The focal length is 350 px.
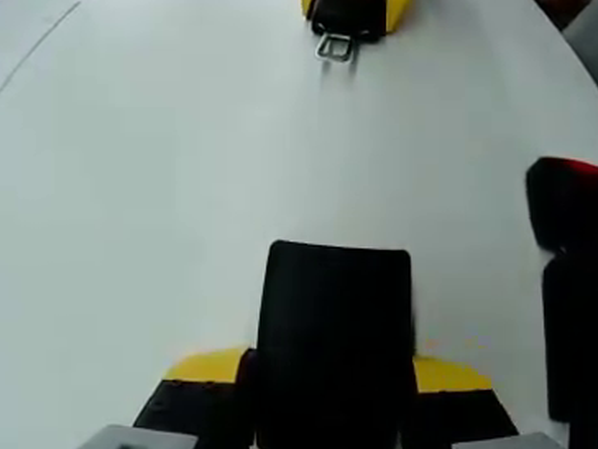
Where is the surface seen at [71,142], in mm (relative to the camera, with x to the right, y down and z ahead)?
(-153, -50, 192)

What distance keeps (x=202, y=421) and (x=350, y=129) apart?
0.526 feet

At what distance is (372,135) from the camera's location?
184mm

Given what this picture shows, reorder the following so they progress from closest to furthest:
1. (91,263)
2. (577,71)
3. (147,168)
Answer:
(91,263) < (147,168) < (577,71)

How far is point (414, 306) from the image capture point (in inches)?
5.59

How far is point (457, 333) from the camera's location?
0.135m

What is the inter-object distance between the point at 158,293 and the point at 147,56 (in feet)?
0.608

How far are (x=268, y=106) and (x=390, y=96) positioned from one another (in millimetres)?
75

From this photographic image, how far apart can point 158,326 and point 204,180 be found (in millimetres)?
77

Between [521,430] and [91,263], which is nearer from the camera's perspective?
[521,430]

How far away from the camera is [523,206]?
16.0cm

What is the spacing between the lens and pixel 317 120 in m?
0.190

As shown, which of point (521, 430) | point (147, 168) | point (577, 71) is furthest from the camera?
point (577, 71)

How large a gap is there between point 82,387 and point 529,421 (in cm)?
20.2

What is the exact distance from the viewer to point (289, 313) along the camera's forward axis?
10.7 cm

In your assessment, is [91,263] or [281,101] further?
[281,101]

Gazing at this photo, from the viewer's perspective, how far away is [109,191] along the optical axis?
0.173 metres

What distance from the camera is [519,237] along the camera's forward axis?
0.153 meters

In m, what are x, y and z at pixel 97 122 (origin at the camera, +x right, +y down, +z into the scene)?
(-0.136, -0.064, 0.198)

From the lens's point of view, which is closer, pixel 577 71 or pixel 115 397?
pixel 115 397

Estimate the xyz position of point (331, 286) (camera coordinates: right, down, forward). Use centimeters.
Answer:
(1.0, 2.0, 10.9)

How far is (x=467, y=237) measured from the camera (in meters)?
0.155

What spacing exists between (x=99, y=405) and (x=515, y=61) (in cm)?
35.0
